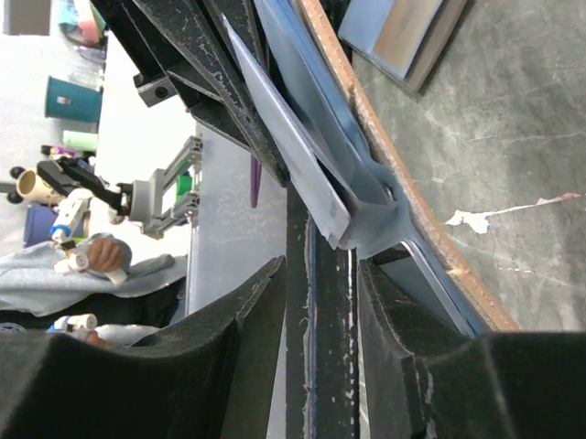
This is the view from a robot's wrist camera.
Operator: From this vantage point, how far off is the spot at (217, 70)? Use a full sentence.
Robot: From where the picture was taken, the spot at (217, 70) is about 0.143 m away.
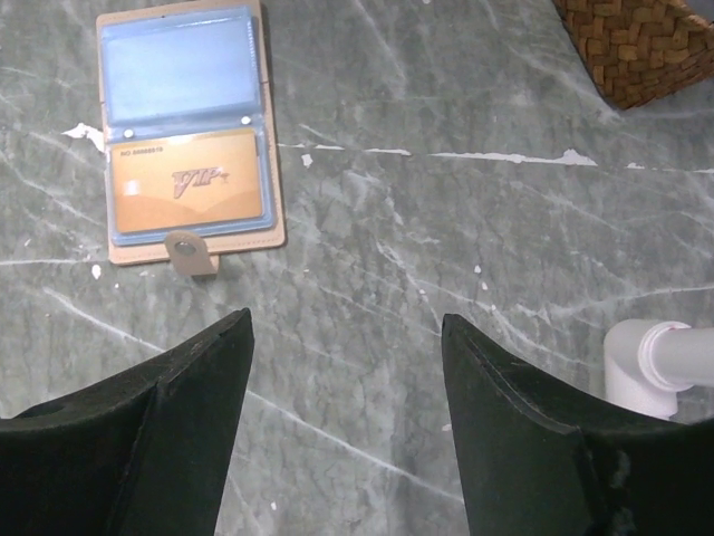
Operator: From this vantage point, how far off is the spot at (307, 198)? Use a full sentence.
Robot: From where the picture was taken, the spot at (307, 198) is about 0.293 m away.
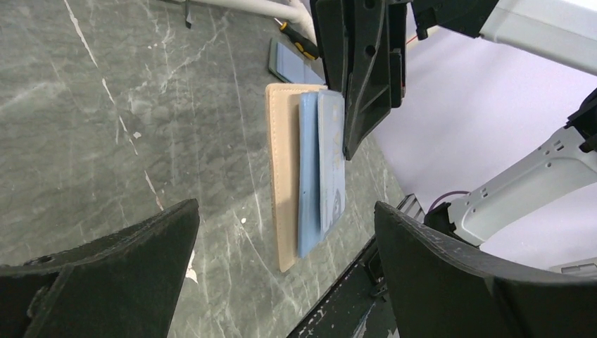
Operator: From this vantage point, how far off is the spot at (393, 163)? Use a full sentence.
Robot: From where the picture was taken, the spot at (393, 163) is about 0.821 m away.
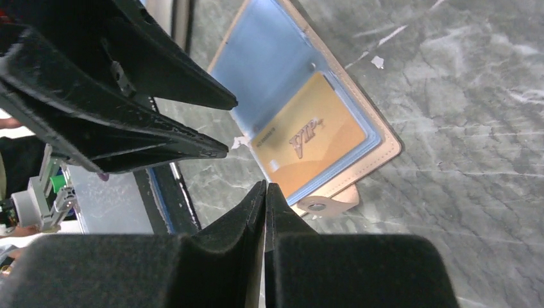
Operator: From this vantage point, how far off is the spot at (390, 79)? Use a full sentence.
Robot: From where the picture was taken, the spot at (390, 79) is about 0.161 m away.
